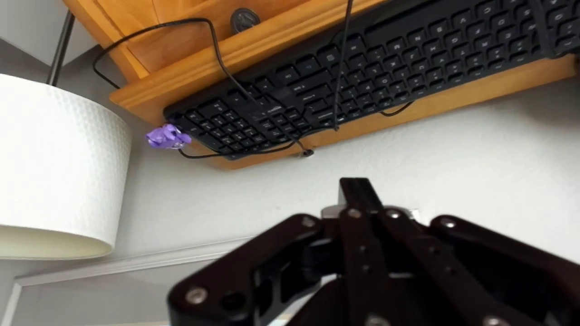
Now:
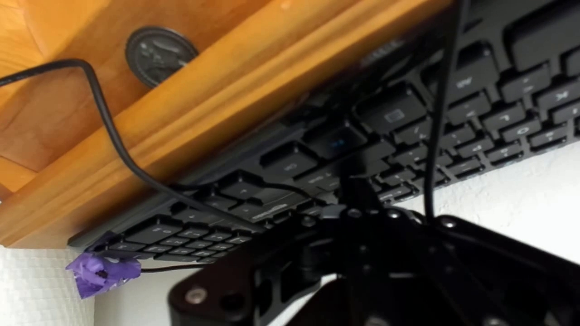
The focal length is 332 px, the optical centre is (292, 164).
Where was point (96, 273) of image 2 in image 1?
[171, 132]
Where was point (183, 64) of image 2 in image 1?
[252, 25]
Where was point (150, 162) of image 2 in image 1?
[228, 65]
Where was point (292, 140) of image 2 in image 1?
[291, 62]
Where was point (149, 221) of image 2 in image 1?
[214, 99]
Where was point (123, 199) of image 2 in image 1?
[205, 85]
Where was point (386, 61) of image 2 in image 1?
[328, 34]
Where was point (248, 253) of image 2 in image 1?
on the gripper
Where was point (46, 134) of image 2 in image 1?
[168, 51]
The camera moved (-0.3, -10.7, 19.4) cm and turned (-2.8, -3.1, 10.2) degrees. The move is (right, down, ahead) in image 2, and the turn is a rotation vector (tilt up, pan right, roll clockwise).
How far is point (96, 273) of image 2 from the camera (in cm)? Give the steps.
In image 1: (171, 132)
Lens distortion: small
With the camera's turn undone = (171, 132) rotated by (2.8, 3.1, -10.2) degrees = (185, 136)
Shift in y = 136 − 273 = -137 px
Pixels from centre = 136 − 164 = -28 px
Depth = (focal length × move down − pixels from centre × move ahead) ÷ shift = (332 × (-10.7) − (-28) × 19.4) ÷ (-137) = (-3552.4 − (-543.2)) ÷ (-137) = -3009.2 ÷ (-137) = 22.0 cm
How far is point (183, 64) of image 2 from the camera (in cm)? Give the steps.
In image 1: (252, 25)
Lens distortion: small
With the camera's turn undone = (252, 25) rotated by (2.8, 3.1, -10.2) degrees = (244, 15)
Shift in x = 244 − 183 = 61 px
Pixels from centre = 244 − 292 = -48 px
Depth = (focal length × move right − pixels from centre × move ahead) ÷ shift = (332 × (-0.3) − (-48) × 19.4) ÷ 61 = (-99.6 − (-931.2)) ÷ 61 = 831.6 ÷ 61 = 13.6 cm
